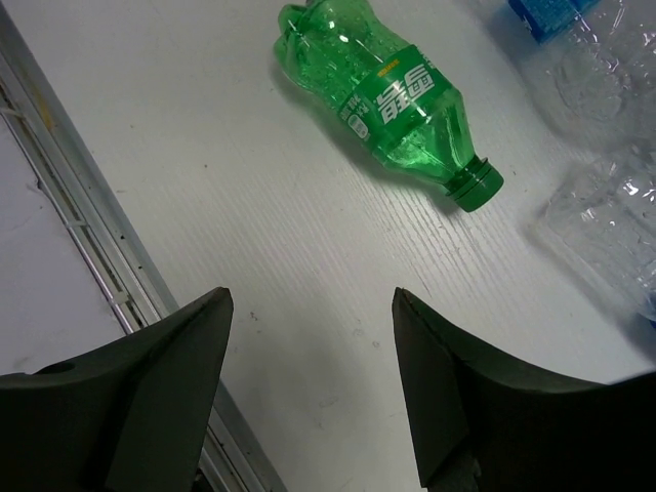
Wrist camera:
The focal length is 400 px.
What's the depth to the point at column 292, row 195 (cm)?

The camera is 28cm from the point at column 292, row 195.

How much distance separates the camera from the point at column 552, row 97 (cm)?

Somewhere near 27cm.

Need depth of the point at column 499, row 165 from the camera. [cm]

27cm from the camera.

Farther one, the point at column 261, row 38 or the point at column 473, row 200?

I think the point at column 261, row 38.

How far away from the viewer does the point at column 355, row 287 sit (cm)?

Roughly 28cm.

